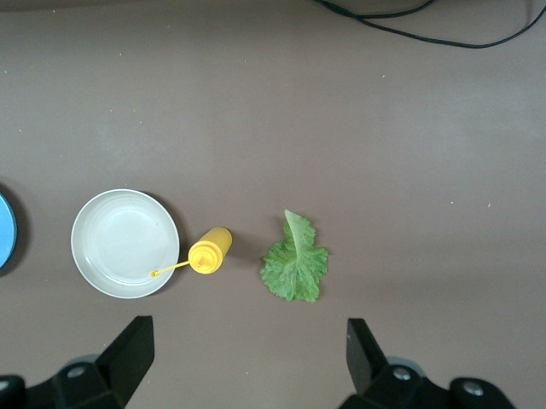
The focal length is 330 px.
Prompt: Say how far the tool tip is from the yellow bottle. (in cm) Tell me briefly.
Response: About 29.4 cm from the yellow bottle.

